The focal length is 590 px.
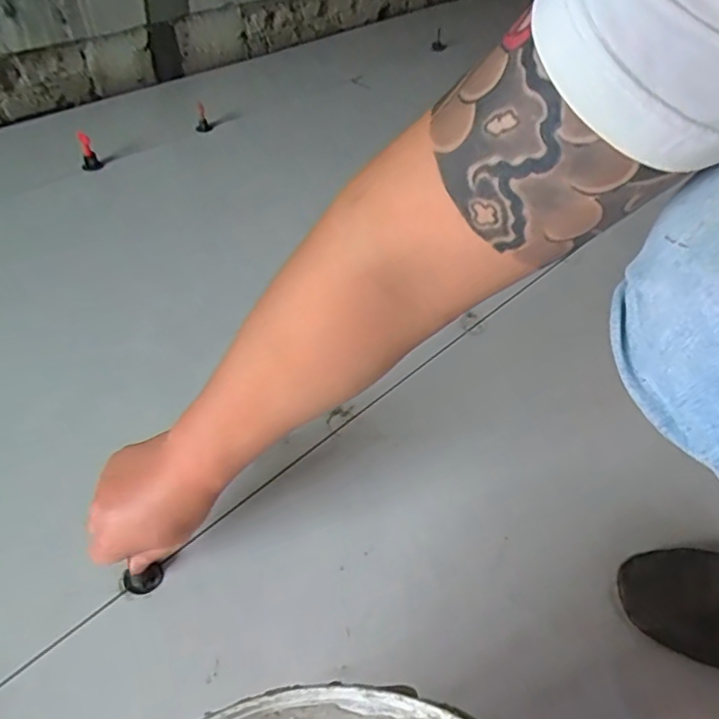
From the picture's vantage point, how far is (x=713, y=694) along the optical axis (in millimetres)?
473

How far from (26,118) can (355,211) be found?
1.258 meters

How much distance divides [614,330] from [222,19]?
1.465 m

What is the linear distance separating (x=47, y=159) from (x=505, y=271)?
1.265 m

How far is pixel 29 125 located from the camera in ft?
4.051

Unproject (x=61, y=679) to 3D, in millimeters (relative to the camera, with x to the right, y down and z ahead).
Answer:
(-238, 256, 467)

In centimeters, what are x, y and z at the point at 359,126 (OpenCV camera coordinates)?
(-0.1, -58.1, 145.8)

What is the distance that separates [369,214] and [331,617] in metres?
0.382

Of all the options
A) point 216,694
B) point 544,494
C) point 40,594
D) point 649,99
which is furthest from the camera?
point 544,494

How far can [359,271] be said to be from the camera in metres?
0.290

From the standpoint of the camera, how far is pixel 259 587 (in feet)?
1.757

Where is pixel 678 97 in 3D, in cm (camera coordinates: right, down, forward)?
(10.2, -8.4, 18.8)

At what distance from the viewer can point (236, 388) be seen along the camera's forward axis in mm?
373

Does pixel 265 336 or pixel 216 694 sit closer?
pixel 265 336

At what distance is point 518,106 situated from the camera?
219mm

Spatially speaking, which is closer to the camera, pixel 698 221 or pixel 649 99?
pixel 649 99

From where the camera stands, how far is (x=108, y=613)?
0.509m

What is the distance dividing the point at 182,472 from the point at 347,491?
0.229 m

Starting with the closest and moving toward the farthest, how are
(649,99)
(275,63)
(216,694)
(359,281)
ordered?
1. (649,99)
2. (359,281)
3. (216,694)
4. (275,63)

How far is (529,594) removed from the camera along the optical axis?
0.535 metres

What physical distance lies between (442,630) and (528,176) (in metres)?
0.422

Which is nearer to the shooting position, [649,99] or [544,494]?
[649,99]

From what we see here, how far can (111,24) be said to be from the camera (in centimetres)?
124.1
